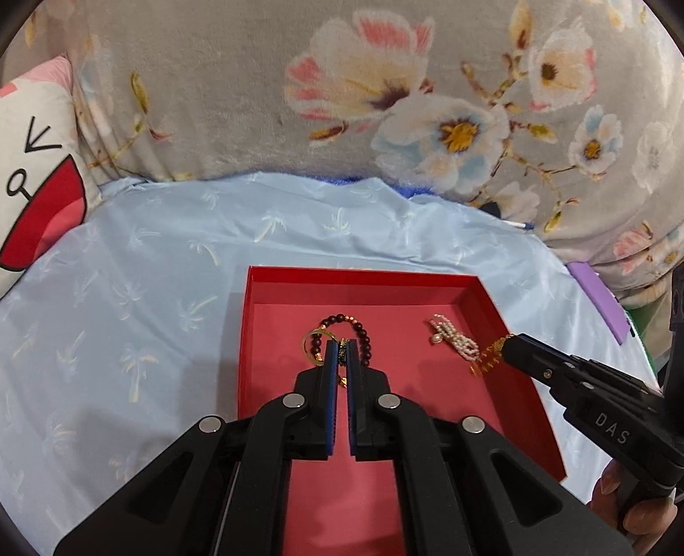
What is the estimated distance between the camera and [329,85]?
289 mm

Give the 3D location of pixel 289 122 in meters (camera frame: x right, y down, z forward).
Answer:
(-0.074, -0.218, 0.332)

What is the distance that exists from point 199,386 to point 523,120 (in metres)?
0.543

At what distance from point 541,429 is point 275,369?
246 mm

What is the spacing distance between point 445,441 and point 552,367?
97 millimetres

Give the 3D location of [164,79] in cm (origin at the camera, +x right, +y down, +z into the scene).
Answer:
(-24.0, -26.8, 23.3)

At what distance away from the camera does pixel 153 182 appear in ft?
1.170

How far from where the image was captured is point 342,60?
259 mm

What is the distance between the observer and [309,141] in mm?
361

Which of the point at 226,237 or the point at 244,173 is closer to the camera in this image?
the point at 226,237

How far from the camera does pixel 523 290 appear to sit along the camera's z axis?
346mm

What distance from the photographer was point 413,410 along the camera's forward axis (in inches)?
2.84

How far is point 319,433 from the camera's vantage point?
0.224 ft

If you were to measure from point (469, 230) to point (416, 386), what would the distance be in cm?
27.8

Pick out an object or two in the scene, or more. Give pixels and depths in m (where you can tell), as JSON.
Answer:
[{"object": "bundled pearl string", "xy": [454, 339]}, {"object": "thin gold hoop", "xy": [313, 343]}, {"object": "sheet", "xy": [142, 299], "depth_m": 0.218}, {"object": "dark bead bracelet", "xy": [363, 339]}, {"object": "gold chain", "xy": [487, 361]}, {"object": "shallow red tray", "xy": [363, 275], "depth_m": 0.253}]

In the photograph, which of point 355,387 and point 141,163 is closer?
point 355,387

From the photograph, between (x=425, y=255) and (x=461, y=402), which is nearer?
(x=461, y=402)

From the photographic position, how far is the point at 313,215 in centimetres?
34.0
